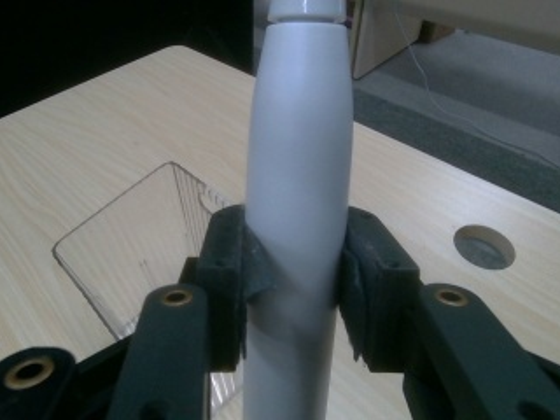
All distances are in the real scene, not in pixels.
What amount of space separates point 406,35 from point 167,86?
175.0 cm

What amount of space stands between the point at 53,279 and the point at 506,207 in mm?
425

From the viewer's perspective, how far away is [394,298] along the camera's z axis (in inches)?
2.95

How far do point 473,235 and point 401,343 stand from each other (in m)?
0.33

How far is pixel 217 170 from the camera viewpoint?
1.357 feet

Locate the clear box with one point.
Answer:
(147, 254)

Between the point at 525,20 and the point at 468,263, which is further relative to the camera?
the point at 525,20

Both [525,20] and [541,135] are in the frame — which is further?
[541,135]

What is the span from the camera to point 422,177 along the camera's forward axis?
410mm

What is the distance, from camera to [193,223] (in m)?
0.27

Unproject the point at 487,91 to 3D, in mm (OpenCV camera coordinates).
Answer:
(929, -532, 1765)

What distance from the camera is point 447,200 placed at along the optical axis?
1.272 ft

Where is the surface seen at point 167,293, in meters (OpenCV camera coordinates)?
(-0.021, 0.015, 0.069)

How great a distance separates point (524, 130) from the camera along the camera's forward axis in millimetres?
1577

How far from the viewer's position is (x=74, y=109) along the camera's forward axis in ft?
1.63

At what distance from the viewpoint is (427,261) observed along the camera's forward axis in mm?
336

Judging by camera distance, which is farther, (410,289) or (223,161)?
(223,161)
